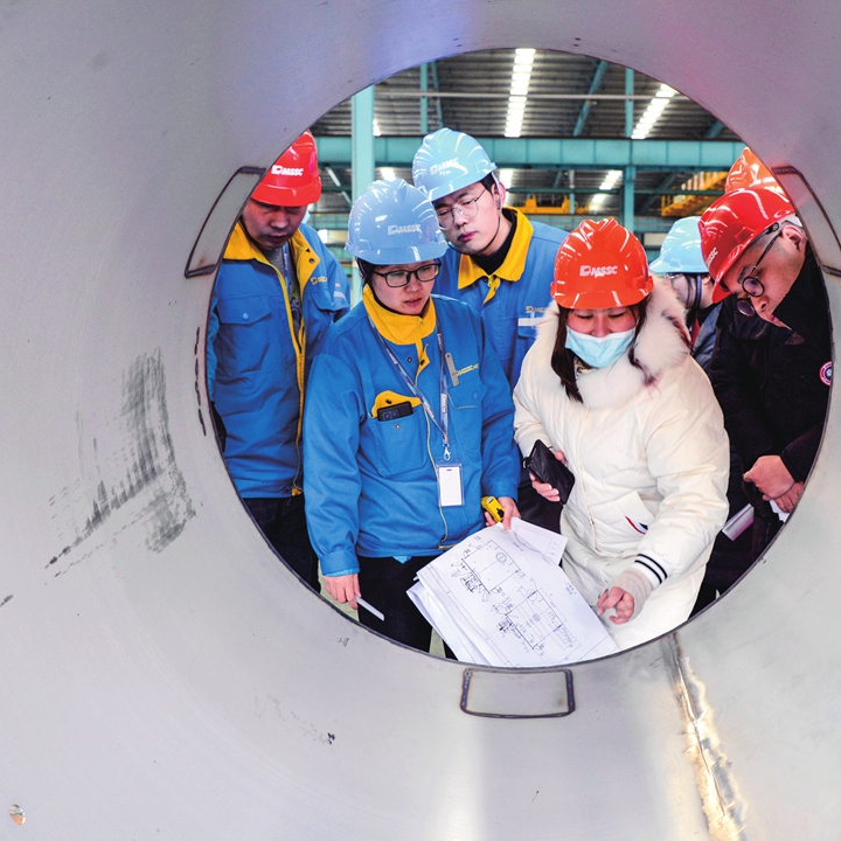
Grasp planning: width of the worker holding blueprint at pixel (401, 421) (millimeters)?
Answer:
about 516 mm
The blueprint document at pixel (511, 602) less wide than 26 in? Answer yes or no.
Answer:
yes
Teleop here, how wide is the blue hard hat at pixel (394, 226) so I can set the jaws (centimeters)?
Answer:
about 21.3 cm
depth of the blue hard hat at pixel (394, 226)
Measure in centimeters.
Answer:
about 257.7 cm
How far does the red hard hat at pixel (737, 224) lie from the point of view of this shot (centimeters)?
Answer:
about 257.7 cm
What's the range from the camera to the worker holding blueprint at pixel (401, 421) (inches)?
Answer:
about 102.9 in
